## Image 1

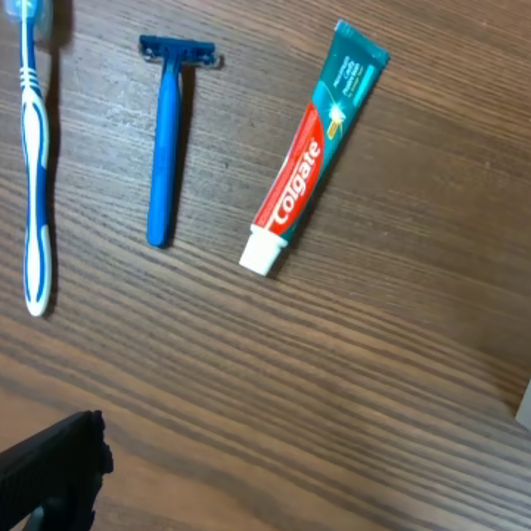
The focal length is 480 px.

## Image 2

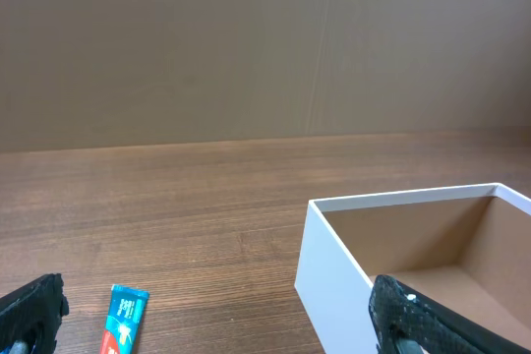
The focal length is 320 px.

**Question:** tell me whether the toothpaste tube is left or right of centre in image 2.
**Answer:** left

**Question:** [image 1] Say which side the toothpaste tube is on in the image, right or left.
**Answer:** right

